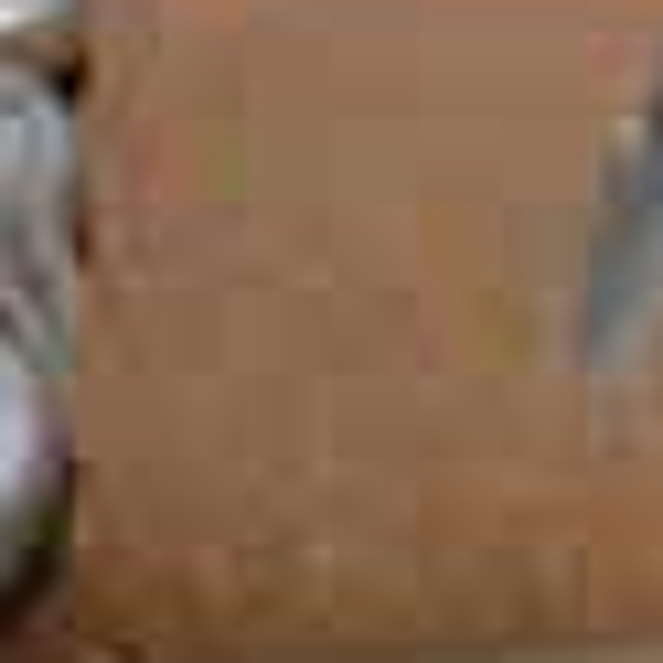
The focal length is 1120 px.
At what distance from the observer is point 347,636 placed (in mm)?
234

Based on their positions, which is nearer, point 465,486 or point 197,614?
point 197,614

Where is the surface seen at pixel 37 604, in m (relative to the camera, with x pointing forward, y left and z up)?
(0.234, 0.060, -0.056)

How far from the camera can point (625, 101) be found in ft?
1.174

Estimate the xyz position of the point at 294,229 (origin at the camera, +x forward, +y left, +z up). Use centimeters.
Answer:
(31.2, 1.0, 2.8)

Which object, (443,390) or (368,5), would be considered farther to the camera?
(368,5)

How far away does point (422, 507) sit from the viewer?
0.838 ft

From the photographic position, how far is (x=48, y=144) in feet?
0.871

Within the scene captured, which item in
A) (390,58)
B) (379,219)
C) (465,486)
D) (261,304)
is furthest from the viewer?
(390,58)

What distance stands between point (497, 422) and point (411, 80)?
13.8cm

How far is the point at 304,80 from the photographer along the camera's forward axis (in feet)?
1.174

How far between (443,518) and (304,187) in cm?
11.5

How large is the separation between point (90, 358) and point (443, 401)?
8.7 cm

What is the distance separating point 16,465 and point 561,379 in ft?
0.443

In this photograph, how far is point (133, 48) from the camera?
0.359 metres

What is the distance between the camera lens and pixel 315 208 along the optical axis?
1.046ft

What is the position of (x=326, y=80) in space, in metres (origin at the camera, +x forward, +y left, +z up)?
(0.359, 0.002, 0.081)

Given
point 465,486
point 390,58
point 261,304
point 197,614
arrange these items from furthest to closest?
1. point 390,58
2. point 261,304
3. point 465,486
4. point 197,614

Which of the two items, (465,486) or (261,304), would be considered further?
(261,304)

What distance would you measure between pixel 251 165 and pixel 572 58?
0.392ft

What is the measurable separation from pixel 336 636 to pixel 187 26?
219mm

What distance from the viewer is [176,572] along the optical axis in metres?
0.241

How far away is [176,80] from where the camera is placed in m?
0.352
